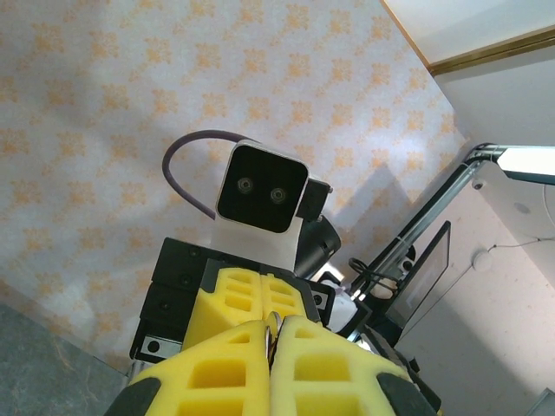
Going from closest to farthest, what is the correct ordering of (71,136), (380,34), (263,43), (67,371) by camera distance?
(67,371)
(71,136)
(263,43)
(380,34)

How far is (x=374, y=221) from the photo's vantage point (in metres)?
0.84

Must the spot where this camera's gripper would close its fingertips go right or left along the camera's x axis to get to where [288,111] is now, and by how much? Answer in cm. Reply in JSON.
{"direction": "right", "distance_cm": 3.1}

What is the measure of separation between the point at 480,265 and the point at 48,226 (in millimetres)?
3191

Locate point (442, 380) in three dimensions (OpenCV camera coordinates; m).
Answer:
(1.534, 1.551, 3.059)

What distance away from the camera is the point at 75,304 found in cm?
70.6

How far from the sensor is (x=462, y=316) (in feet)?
9.77

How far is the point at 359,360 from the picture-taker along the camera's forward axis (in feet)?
0.22

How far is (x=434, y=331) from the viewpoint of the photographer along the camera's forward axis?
9.604ft

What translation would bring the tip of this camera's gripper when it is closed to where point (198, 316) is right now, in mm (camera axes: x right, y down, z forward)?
(-28, 4, 29)

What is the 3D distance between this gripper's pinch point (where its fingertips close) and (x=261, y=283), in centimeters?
6.3

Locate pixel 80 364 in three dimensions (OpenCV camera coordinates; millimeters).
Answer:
(-356, 287, 623)

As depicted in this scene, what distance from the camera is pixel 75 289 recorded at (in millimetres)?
701

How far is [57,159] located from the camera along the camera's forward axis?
2.123 ft

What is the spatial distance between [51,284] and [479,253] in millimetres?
3117

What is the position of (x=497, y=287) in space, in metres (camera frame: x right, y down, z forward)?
(1.989, 0.697, 3.000)

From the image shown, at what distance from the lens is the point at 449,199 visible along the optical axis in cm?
86.0

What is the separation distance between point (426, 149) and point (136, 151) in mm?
672

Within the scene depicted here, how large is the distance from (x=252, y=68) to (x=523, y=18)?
0.90m

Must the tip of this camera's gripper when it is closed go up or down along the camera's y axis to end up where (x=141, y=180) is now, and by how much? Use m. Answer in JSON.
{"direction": "up", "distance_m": 0.092}

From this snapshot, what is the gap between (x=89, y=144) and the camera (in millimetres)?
656

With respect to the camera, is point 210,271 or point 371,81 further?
point 371,81

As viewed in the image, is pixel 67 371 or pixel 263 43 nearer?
pixel 67 371

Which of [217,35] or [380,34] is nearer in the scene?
[217,35]

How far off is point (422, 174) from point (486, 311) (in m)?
2.85

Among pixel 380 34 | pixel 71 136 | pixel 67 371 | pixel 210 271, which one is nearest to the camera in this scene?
pixel 210 271

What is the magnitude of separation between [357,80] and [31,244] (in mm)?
763
